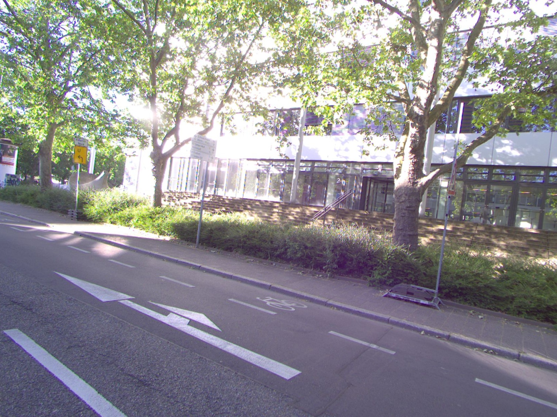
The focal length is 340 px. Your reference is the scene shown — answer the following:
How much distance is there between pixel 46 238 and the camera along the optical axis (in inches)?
413

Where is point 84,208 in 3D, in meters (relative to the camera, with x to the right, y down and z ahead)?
(-8.67, 0.00, 16.00)

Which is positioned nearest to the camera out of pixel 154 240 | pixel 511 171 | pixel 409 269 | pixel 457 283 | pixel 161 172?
pixel 457 283

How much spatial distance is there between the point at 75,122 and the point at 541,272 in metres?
24.1

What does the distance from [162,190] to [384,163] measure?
13644 millimetres

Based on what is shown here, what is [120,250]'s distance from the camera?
33.2ft

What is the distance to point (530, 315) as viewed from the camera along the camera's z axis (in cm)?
642

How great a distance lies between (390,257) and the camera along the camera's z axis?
8008 mm

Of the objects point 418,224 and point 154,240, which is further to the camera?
point 154,240

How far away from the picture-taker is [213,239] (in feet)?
37.4

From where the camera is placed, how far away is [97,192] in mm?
16817

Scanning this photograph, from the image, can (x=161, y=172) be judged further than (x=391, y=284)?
Yes

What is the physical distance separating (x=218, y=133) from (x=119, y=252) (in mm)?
21818

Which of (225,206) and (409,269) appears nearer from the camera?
(409,269)

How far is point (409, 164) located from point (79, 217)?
14.1m

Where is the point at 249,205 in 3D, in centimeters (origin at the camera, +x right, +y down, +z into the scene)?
(-174, -18, 2126)

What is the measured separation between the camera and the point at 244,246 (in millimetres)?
10719

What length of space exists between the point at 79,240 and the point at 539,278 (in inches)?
490

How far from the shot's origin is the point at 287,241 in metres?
9.50

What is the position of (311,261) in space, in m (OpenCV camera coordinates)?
(0.91, 1.39, 9.19)

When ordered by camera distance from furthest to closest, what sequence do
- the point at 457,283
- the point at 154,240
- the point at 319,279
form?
the point at 154,240
the point at 319,279
the point at 457,283

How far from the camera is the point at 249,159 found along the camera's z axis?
2804 centimetres

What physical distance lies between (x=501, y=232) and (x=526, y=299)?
8312 mm
